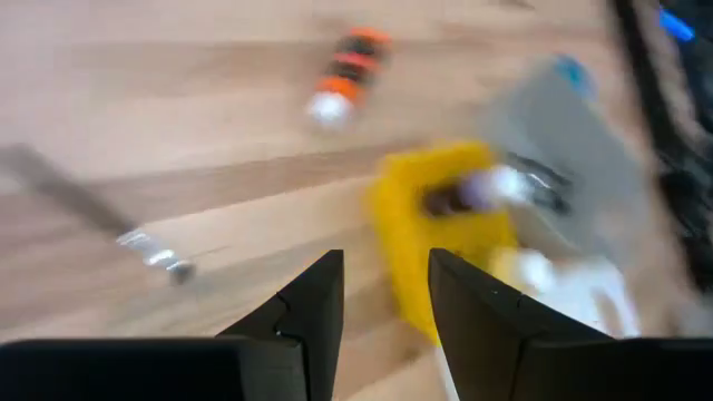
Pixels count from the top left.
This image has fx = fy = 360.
If a horizontal line sweeps down the photo from its top edge, which would it touch first, the orange bottle @ [362, 48] or the paintbrush? -> the orange bottle
Is the paintbrush's center x pixel coordinate less than the orange bottle @ [362, 48]'s? -> yes
If the items were numbered upward starting from the bottom of the picture, which of the paintbrush or the orange bottle @ [362, 48] gets the smaller number? -> the paintbrush
As seen from the camera, a string stretched from the gripper to the paintbrush would run in which direction, left or right? -> left
